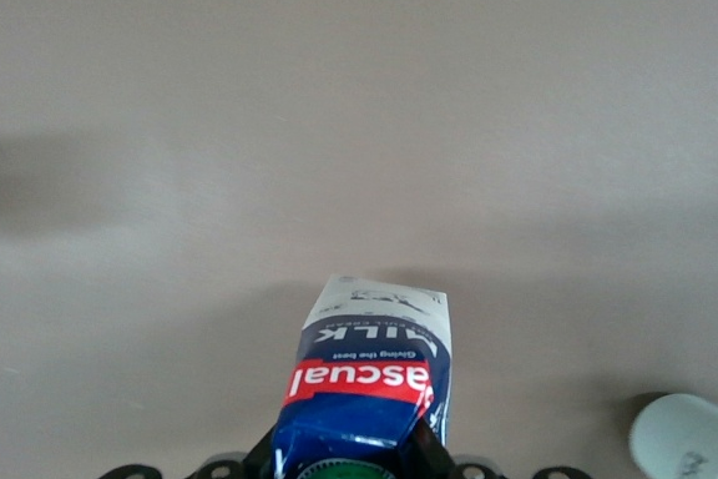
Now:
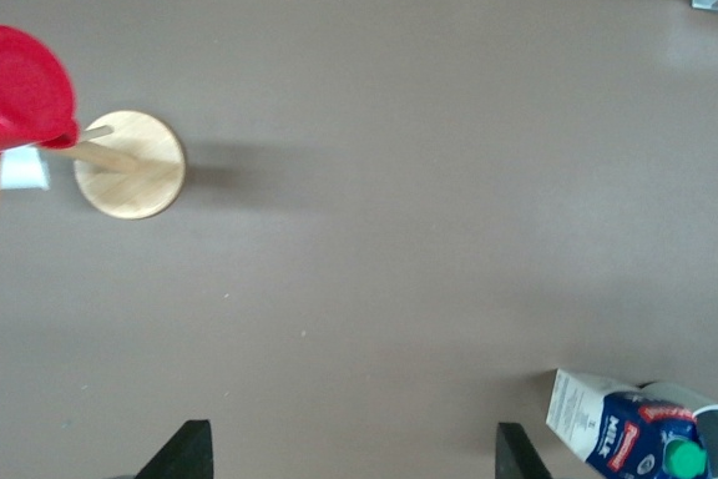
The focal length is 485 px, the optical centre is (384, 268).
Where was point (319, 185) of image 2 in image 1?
[114, 184]
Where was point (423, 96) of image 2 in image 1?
[244, 22]
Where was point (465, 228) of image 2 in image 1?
[345, 213]
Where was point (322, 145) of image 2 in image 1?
[105, 123]
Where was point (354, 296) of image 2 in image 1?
[200, 340]
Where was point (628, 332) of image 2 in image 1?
[612, 324]
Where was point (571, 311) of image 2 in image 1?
[523, 308]
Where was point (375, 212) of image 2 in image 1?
[206, 212]
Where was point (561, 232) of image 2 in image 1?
[490, 195]
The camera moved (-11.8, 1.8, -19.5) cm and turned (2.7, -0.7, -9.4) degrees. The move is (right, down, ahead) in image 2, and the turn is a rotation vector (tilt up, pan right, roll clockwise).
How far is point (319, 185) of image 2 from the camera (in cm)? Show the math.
In image 1: (114, 184)
Lens distortion: small
Corrected for the turn = (114, 184) rotated by (-2.7, 0.7, 9.4) degrees = (139, 166)
Disparity in x = 139 - 319 = -180 px
Pixels from centre = 139 - 384 = -245 px
Depth = (focal length * move right - pixels from centre * move ahead) / disparity = (485 * (-11.8) - (-245) * (-19.5)) / (-180) = (-5723 - 4777.5) / (-180) = -10500.5 / (-180) = 58.3 cm
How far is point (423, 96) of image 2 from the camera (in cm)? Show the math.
In image 1: (244, 22)
Lens distortion: small
Corrected for the turn = (244, 22) rotated by (-2.7, 0.7, 9.4) degrees = (293, 32)
Disparity in x = 293 - 423 = -130 px
Pixels from centre = 293 - 384 = -91 px
Depth = (focal length * move right - pixels from centre * move ahead) / disparity = (485 * (-11.8) - (-91) * (-19.5)) / (-130) = (-5723 - 1774.5) / (-130) = -7497.5 / (-130) = 57.7 cm
